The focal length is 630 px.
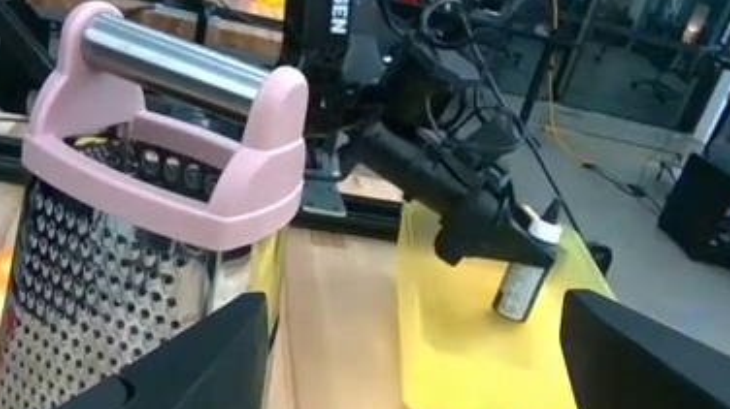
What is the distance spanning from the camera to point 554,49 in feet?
17.030

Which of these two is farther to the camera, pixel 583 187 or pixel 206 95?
pixel 583 187

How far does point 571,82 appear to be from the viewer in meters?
5.352

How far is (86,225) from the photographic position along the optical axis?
261 millimetres

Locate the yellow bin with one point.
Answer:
(480, 349)

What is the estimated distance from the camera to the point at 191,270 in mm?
264

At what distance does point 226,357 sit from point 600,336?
0.053 meters

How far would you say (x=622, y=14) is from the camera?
16.629 feet

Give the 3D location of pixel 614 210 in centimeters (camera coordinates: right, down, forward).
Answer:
(153.3, 3.6, 386.9)

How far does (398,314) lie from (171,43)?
1.154 ft

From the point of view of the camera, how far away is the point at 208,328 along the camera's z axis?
0.088 m

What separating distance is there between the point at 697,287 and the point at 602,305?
11.201 ft

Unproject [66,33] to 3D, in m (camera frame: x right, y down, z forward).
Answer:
(-0.129, -0.074, 0.276)

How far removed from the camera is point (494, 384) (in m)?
0.481

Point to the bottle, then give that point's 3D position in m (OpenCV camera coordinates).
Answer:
(525, 278), at (0.145, 0.067, 0.572)

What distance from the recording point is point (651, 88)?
5236 millimetres

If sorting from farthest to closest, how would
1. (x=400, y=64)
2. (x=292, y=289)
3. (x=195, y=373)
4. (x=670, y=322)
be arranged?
(x=670, y=322) → (x=292, y=289) → (x=400, y=64) → (x=195, y=373)

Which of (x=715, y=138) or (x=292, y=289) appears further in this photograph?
(x=715, y=138)

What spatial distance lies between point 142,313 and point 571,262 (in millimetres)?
497
